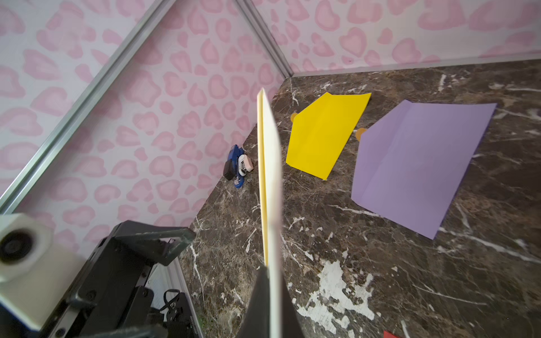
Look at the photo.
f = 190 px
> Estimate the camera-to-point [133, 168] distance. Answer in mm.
564 millimetres.
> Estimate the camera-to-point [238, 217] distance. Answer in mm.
524 millimetres.
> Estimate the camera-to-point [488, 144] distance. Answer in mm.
276 millimetres.
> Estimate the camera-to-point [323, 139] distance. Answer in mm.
467 millimetres.
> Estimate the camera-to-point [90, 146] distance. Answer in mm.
494 millimetres.
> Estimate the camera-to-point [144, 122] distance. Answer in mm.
547 millimetres.
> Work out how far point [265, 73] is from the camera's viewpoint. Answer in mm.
706 millimetres.
